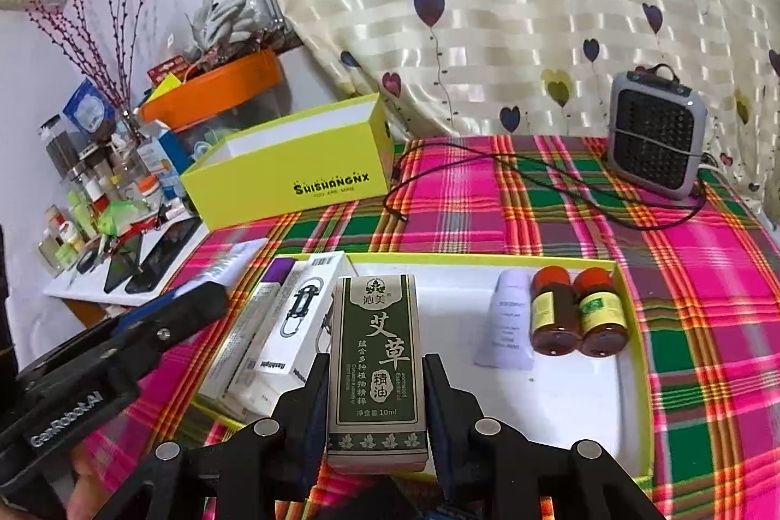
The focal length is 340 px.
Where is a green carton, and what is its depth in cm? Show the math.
Position in the image: (377, 365)
Edges: (329, 377), (421, 372)
Size in pixels = √((421 − 329)² + (377 − 372)²) = 92 px
True size ≈ 3.0 cm
Depth = focal length × true size / size in pixels = 340 × 3.0 / 92 = 11.1 cm
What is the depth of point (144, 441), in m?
0.215
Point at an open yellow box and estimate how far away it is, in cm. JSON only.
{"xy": [296, 162], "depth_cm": 36.9}
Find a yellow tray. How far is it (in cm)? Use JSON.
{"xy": [636, 353], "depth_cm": 15.3}
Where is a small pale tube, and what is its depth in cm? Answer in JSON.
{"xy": [506, 321], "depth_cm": 20.8}
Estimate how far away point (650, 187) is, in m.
0.284
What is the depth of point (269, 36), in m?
0.507
